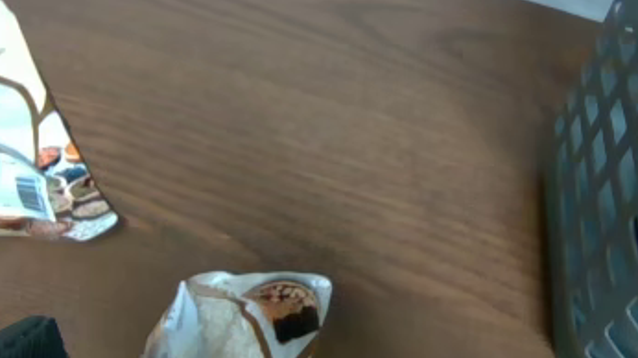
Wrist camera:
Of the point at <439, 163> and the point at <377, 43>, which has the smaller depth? In the comparison between the point at <439, 163> and the point at <377, 43>, the closer to the camera is the point at <439, 163>.
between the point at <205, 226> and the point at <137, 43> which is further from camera In terms of distance to the camera, between the point at <205, 226> and the point at <137, 43> the larger belongs to the point at <137, 43>.
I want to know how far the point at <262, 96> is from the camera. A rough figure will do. Measured from the camera, the point at <262, 96> is 43 centimeters away.
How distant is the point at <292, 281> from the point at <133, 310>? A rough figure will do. The 3D distance between the point at <133, 310> and the point at <292, 281> comes to 8 centimeters.
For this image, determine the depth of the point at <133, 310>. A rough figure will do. From where the picture was taken, the point at <133, 310> is about 32 centimeters away.
